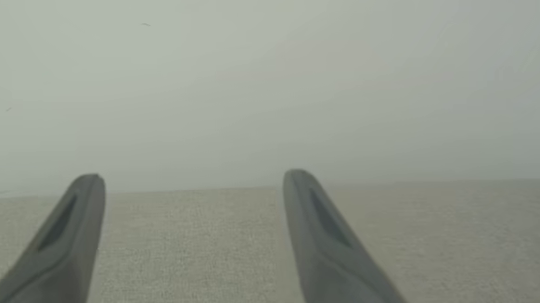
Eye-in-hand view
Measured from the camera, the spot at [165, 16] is 61.4 cm away.
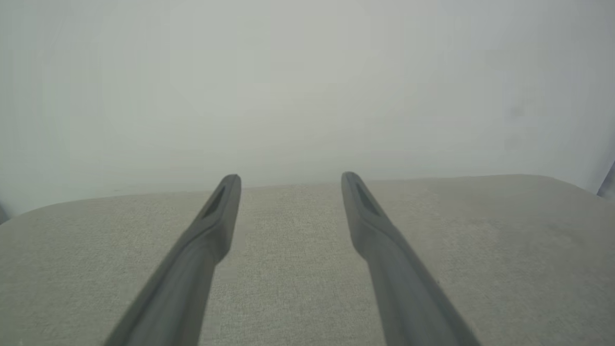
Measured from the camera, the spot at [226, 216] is 8.5 cm away.
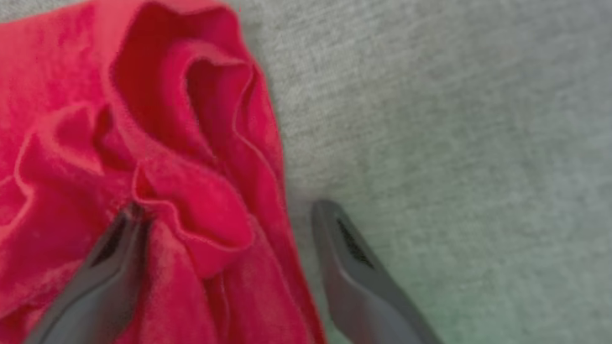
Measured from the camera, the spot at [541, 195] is 9.5 cm away.
